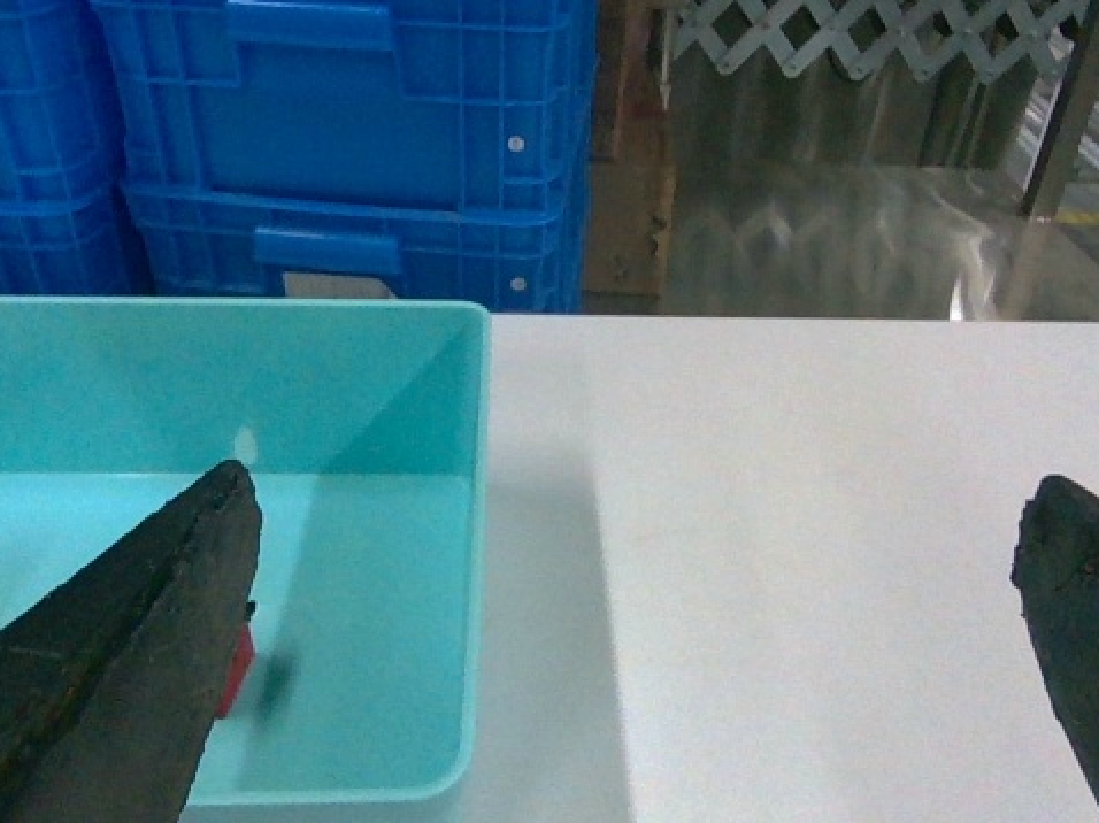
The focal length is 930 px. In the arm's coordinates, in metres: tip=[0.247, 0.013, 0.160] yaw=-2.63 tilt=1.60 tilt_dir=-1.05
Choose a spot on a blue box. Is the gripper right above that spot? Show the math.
Blue box: at (375, 410)
Spot straight below the gripper: below the image
Offset right in the image ≈ -0.094 m
Offset up in the image ≈ 0.289 m
Image right, in the arm's axes = (cos(yaw), sin(yaw)) = (cos(-2.63), sin(-2.63)) = (-0.872, -0.490)
Image up, in the arm's axes = (-sin(yaw), cos(yaw)) = (0.490, -0.872)
Move = offset right × image right + offset up × image up = -0.094 × (-0.872, -0.490) + 0.289 × (0.490, -0.872) = (0.224, -0.206) m
Target = tip + move = (0.247, 0.013) + (0.224, -0.206) = (0.471, -0.193) m
Distance to move = √(0.224² + (-0.206)²) = 0.304 m
Lined up (within 0.02 m)? 0.304 ≥ 0.02, so no
